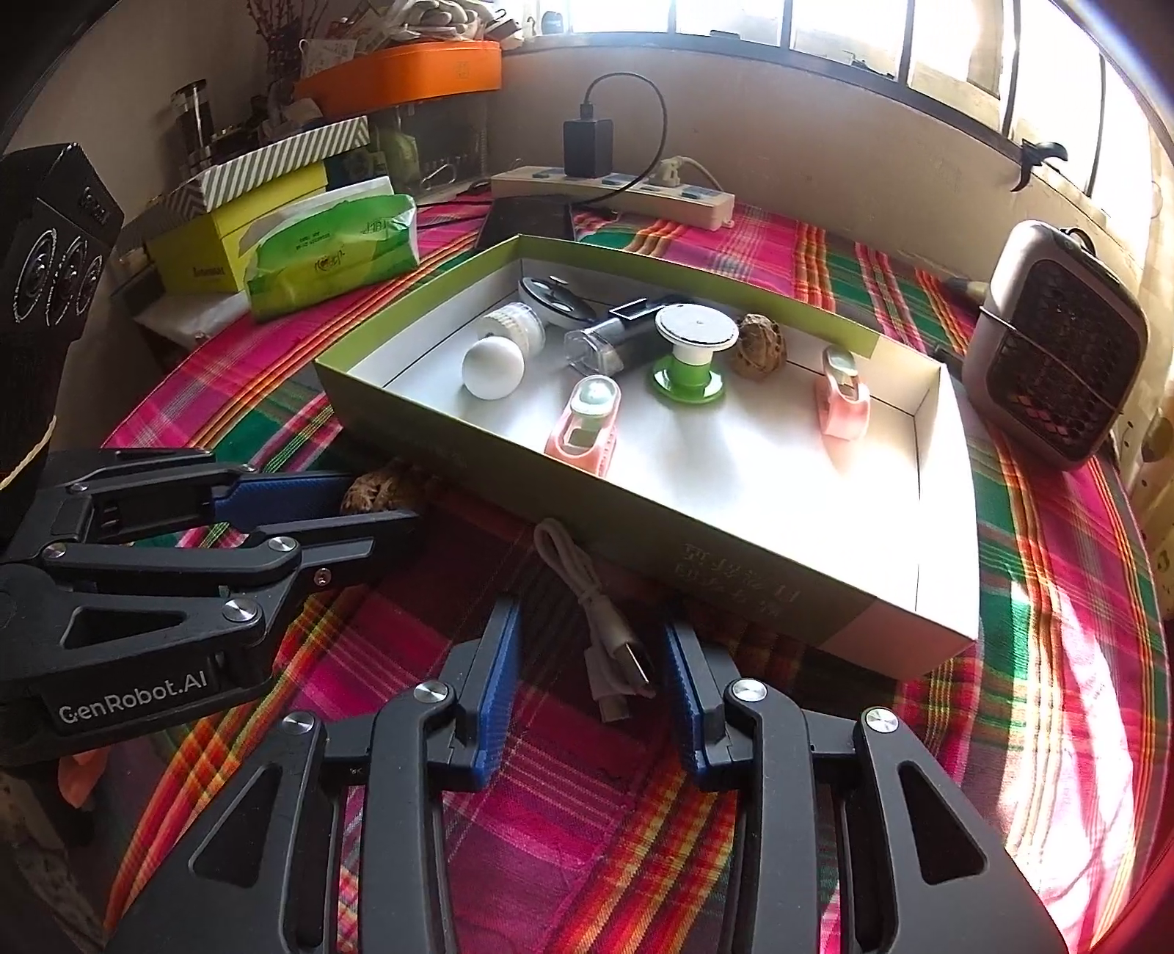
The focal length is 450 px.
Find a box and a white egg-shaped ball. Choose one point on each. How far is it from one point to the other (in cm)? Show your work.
Box: at (845, 548), depth ≈ 14.0 cm
White egg-shaped ball: at (495, 365), depth ≈ 17.1 cm
Difference across the image ≈ 14.5 cm
Depth difference = 17.1 − 14.0 = 3.1 cm
Distance = √(difference across the image² + depth difference²) = √(14.5² + 3.1²) = 14.8 cm
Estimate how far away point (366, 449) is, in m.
0.169
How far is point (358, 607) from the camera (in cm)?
12.7
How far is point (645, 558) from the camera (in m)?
0.126
